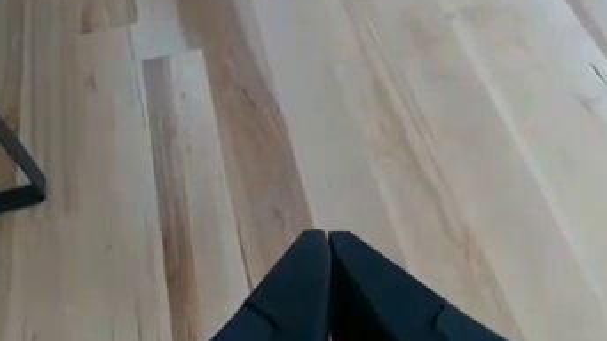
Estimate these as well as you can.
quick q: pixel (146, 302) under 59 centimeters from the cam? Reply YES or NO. YES
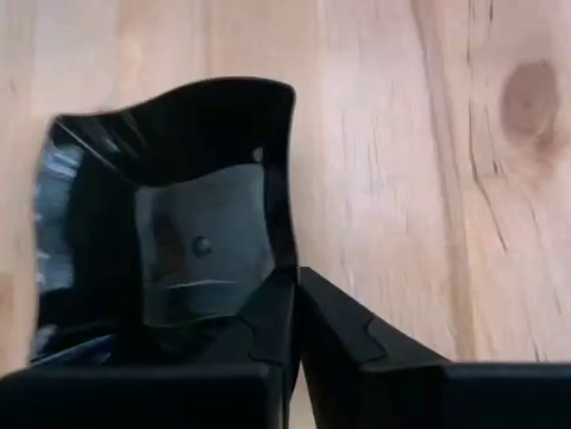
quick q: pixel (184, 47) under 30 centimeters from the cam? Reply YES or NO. YES
